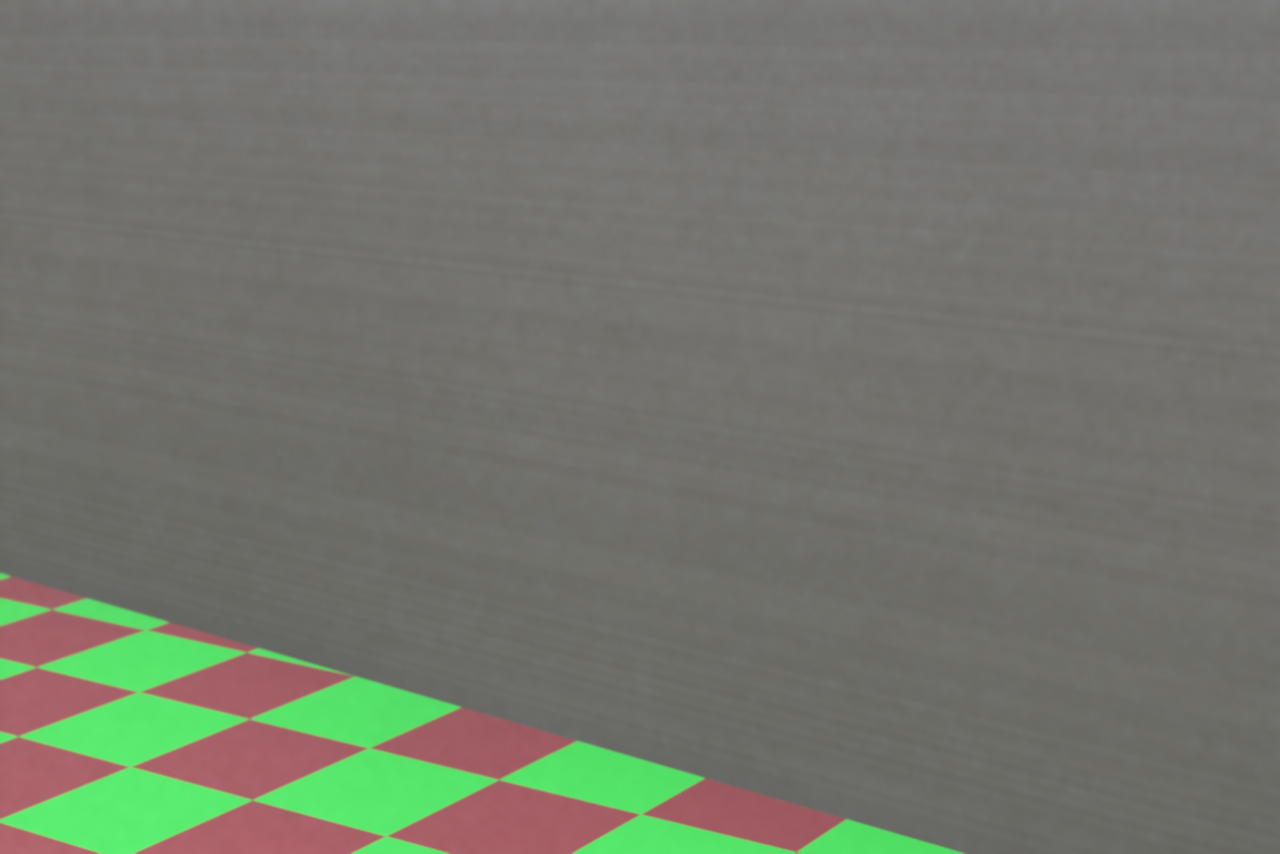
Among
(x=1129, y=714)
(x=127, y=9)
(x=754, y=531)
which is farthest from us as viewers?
(x=127, y=9)

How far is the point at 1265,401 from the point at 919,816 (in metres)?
0.052

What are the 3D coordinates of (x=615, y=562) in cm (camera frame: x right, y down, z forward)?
(-0.2, 1.3, 21.7)

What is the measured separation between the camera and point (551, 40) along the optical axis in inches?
8.31

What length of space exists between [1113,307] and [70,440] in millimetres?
148

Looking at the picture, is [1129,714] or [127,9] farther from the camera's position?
[127,9]

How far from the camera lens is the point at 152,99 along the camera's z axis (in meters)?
0.253

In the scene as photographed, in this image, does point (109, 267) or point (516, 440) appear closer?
point (516, 440)

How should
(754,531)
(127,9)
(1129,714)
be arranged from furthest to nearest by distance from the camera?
(127,9), (754,531), (1129,714)

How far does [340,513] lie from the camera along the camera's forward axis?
243mm

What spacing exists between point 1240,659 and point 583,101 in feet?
0.265

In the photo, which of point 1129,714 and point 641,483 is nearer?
point 1129,714

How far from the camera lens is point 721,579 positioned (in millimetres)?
208

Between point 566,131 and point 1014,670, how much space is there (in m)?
0.067

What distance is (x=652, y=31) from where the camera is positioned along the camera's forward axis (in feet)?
0.665

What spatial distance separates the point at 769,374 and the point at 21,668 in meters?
0.102

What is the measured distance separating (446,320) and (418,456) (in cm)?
1.6

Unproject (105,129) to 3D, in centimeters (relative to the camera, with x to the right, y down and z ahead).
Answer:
(-6.3, -3.5, 26.0)

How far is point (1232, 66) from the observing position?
16.6 centimetres

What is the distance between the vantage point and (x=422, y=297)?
229 mm

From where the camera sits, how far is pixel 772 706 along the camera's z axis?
20.7 centimetres

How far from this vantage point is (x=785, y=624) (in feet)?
0.669

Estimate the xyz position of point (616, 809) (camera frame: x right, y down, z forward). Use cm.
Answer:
(-0.2, 3.6, 20.6)
